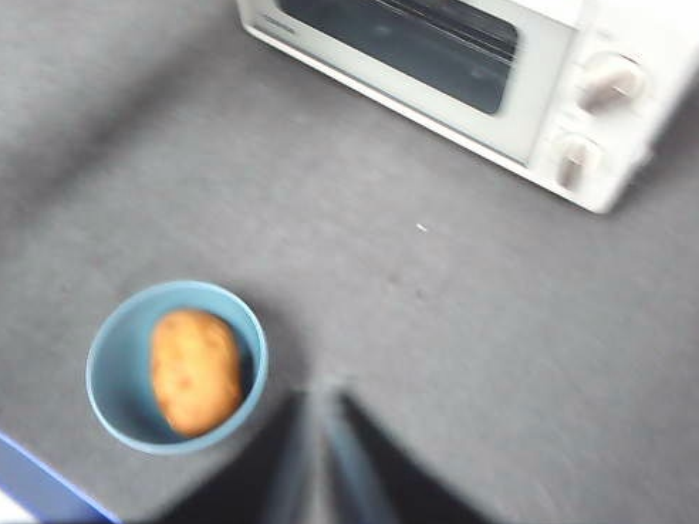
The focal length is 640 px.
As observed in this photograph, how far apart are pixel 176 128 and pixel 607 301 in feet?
1.31

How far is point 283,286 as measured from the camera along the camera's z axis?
0.51 m

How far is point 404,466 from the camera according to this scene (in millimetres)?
95

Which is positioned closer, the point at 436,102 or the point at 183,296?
the point at 183,296

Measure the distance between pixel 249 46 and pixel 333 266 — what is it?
0.26m

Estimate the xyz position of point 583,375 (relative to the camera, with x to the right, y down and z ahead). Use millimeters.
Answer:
(169, 83, 472)

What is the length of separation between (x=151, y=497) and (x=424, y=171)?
34.0 centimetres

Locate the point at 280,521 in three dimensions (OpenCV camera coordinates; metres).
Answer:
(-0.009, 0.034, 0.082)

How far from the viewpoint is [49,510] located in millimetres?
438

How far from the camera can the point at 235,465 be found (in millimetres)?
94

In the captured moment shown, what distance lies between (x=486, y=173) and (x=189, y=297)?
271mm

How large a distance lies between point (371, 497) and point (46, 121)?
61.1cm

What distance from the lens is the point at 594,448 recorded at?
0.45 meters

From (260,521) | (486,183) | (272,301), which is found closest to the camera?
(260,521)

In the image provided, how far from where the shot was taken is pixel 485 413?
1.513 ft

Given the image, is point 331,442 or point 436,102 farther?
point 436,102

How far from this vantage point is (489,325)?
19.37 inches

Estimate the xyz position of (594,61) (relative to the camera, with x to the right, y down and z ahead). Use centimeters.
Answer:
(14.7, -12.1, 39.7)

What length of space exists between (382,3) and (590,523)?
1.287 feet

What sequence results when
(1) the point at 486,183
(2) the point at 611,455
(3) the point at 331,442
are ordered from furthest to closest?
(1) the point at 486,183, (2) the point at 611,455, (3) the point at 331,442

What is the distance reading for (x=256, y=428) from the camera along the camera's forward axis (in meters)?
0.46

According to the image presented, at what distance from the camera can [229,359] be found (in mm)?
437
